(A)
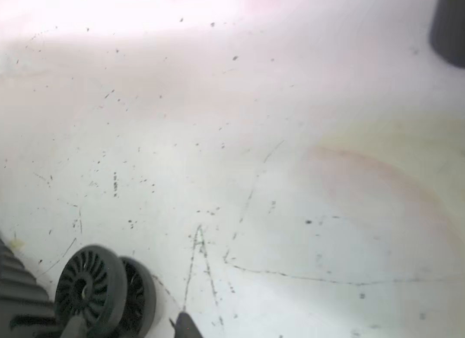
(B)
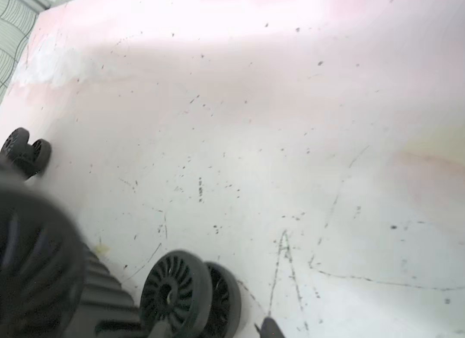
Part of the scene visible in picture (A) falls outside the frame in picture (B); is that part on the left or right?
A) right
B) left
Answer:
A)
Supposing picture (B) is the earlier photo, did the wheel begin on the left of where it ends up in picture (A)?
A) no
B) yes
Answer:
A)
